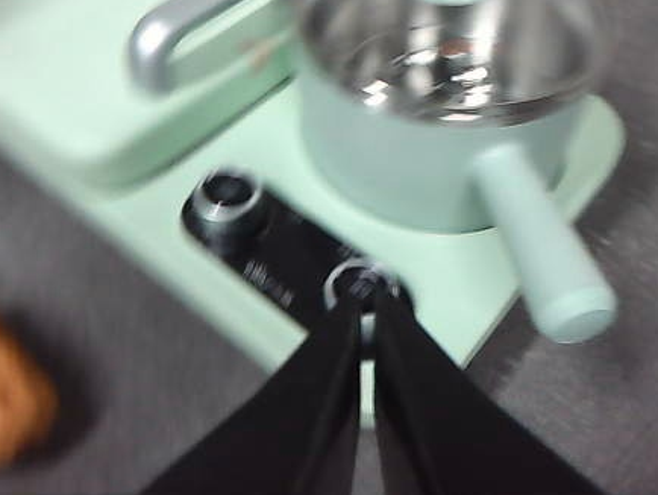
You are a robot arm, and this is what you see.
Does the extended centerline of the gripper come within 3.4 centimetres of the pot at (451, 15)? (yes/no) No.
Along the approach direction, how far must the gripper still advance to reach the pot at (451, 15)? 25.8 centimetres.
